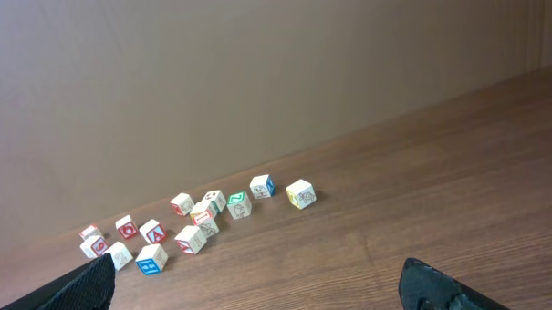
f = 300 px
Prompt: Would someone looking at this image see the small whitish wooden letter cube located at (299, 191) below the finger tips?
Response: No.

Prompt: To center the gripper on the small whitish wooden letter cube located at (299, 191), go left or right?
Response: Right for the small whitish wooden letter cube located at (299, 191).

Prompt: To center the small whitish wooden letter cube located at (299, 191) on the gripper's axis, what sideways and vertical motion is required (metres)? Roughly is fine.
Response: Aligning the claw with the small whitish wooden letter cube located at (299, 191) in the tool frame takes 0.06 m to the right and 0.15 m down.

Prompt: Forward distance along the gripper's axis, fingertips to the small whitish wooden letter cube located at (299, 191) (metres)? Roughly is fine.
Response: About 0.32 m.

